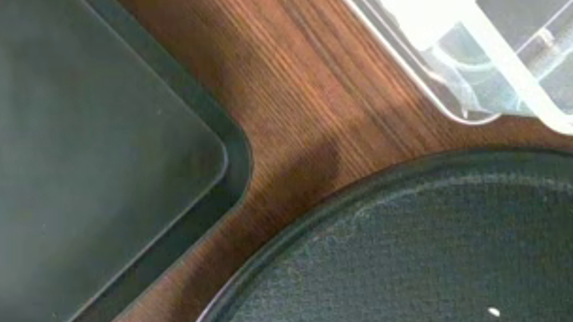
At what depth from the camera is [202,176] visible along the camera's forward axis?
29.2cm

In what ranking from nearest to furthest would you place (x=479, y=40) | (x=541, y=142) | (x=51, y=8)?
(x=479, y=40) < (x=51, y=8) < (x=541, y=142)

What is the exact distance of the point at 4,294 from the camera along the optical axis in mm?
288

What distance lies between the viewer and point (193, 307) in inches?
11.72

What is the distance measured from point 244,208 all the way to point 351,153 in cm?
5.8

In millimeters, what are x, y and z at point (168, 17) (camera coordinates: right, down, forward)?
(-52, -65, 290)

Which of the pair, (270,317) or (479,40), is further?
(270,317)

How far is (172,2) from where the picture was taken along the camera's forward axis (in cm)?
29.0

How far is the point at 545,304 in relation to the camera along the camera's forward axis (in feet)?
1.026

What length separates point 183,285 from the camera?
297 mm

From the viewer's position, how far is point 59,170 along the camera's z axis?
0.287m

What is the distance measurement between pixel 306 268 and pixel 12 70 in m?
0.158

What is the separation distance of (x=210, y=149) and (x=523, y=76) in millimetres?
148

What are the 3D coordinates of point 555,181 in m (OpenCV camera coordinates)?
(0.141, 0.011, 0.305)

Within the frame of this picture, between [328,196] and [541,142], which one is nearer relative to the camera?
[328,196]

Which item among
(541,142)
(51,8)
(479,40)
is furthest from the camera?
(541,142)

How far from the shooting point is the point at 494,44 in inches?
7.84

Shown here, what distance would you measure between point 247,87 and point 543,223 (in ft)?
0.552

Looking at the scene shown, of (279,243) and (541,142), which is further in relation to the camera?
(541,142)

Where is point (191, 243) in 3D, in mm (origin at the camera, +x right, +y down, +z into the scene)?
(-42, 38, 285)

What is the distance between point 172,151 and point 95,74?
0.047m

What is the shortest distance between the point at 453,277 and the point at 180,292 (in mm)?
136

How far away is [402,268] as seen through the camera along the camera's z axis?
0.997ft
